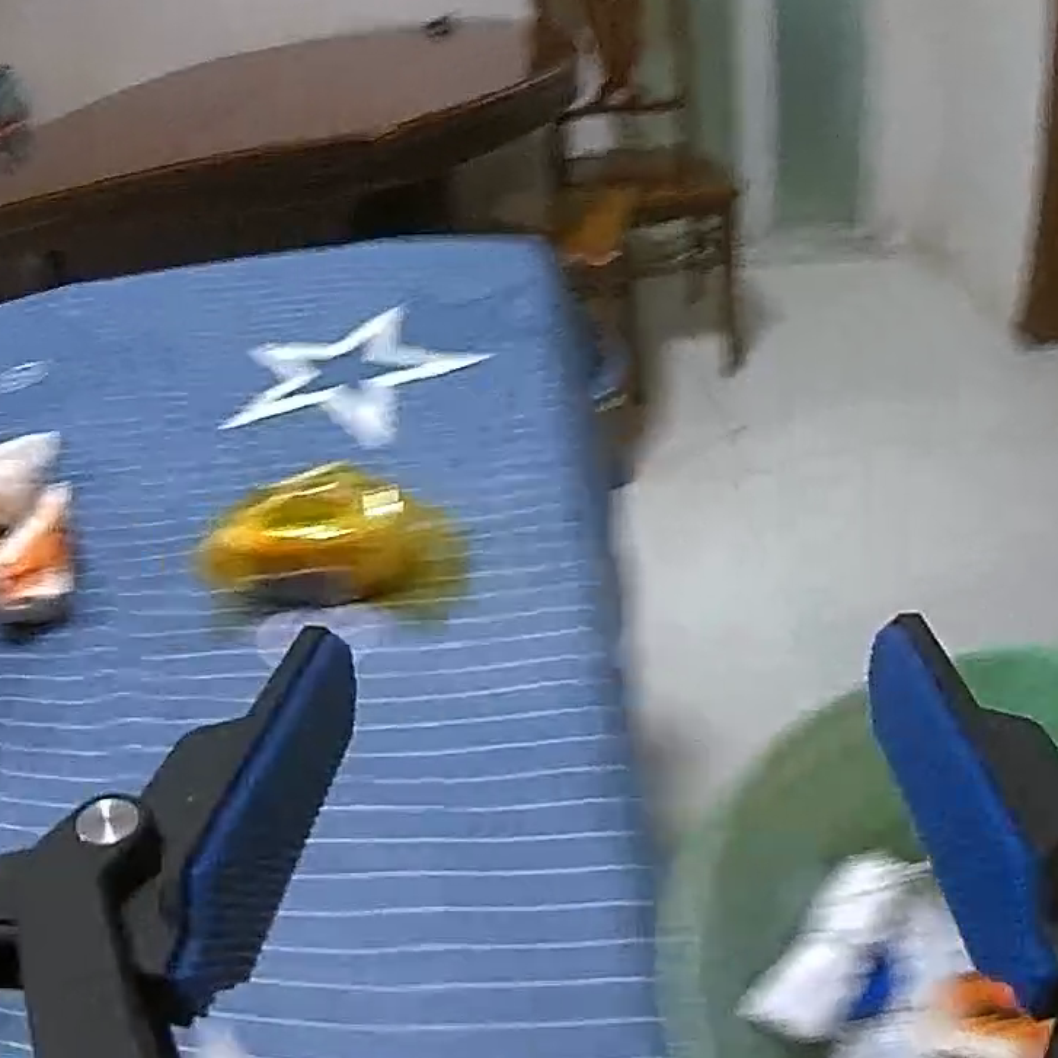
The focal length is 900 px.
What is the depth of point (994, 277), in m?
2.002
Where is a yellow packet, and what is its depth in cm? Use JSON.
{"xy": [316, 549], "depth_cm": 33.4}
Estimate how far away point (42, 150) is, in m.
1.233
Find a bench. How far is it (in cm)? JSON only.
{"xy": [460, 913], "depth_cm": 22.9}
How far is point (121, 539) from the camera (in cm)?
38.1
